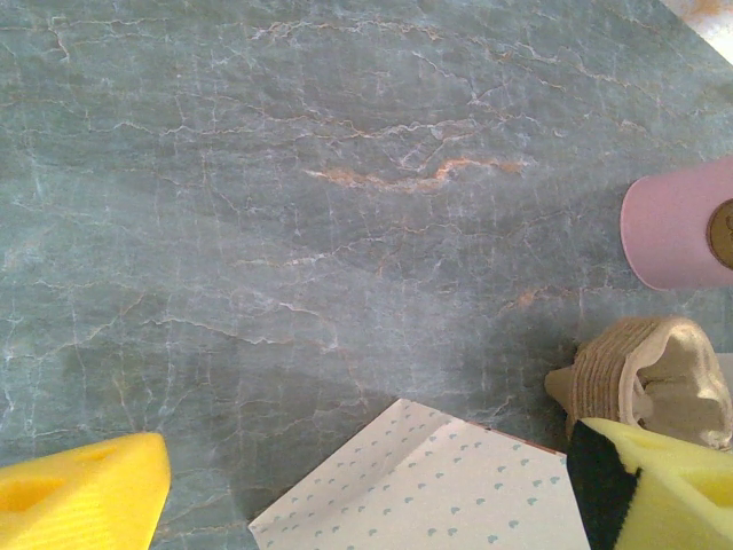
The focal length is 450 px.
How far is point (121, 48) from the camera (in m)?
0.225
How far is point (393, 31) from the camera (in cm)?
30.0
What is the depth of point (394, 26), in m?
0.300
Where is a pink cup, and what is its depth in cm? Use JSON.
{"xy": [668, 209], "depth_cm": 35.7}
